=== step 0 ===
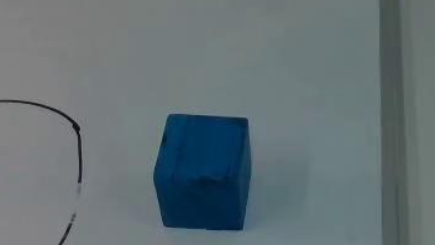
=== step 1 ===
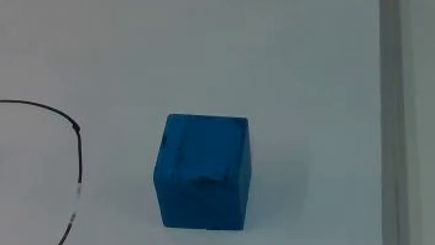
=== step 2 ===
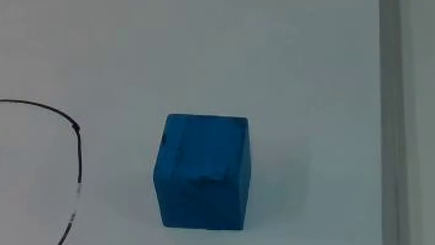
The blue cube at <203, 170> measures 5.8 centimeters across.
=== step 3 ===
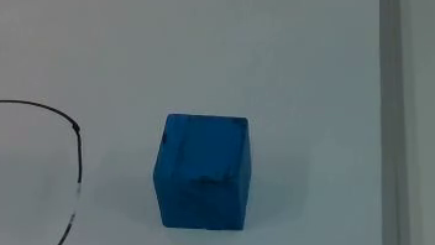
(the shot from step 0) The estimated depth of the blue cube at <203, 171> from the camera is 42.7 centimeters.
